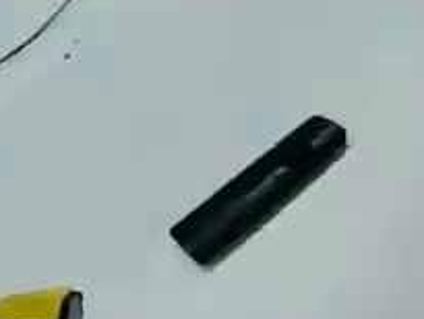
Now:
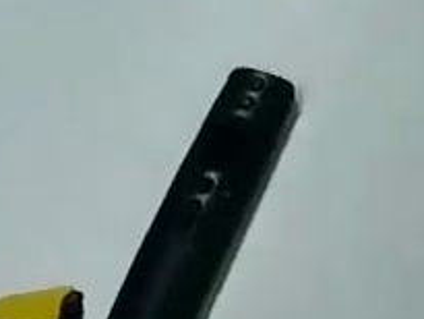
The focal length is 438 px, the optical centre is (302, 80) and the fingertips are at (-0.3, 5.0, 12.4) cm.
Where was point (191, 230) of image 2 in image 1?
[249, 195]
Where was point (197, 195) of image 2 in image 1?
[261, 177]
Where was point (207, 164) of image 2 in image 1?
[276, 161]
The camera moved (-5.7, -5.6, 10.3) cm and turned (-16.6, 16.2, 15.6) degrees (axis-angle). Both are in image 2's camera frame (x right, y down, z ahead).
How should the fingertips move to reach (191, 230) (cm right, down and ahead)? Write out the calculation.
Match in image 1: (249, 195)
Lens distortion: large, but it mostly cancels out here
Without the rotation = (249, 195) rotated by (16.6, -16.2, -15.6) degrees = (138, 97)
Disparity in y = 97 - 230 = -133 px
Pixels from centre = 97 - 80 = 17 px
Depth = (focal length · move down - pixels from centre · move ahead) / disparity = (438 · (-5.6) - 17 · 10.3) / (-133) = (-2452.8 - 175.1) / (-133) = -2627.9 / (-133) = 19.8 cm
Right of the camera ≈ -5.3 cm
Down from the camera ≈ 7.2 cm
Offset = (right, down, depth) - fingertips = (-5.3, 7.2, 19.8) - (-0.3, 5.0, 12.4) = (-5.0, 2.2, 7.4) cm
If I closed now, would that point be between the fingertips? no
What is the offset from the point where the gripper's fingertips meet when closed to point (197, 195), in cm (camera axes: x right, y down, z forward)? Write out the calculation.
Match in image 1: (261, 177)
Lens distortion: small
Without the rotation = (261, 177) rotated by (16.6, -16.2, -15.6) degrees = (145, 76)
Disparity in y = 76 - 195 = -119 px
Pixels from centre = 76 - 80 = -4 px
Depth = (focal length · move down - pixels from centre · move ahead) / disparity = (438 · (-5.6) - (-4) · 10.3) / (-119) = (-2452.8 - (-41.2)) / (-119) = -2411.6 / (-119) = 20.3 cm
Right of the camera ≈ -5.1 cm
Down from the camera ≈ 5.6 cm
Offset = (right, down, depth) - fingertips = (-5.1, 5.6, 20.3) - (-0.3, 5.0, 12.4) = (-4.8, 0.6, 7.9) cm
If I closed now, would that point be between the fingertips? no
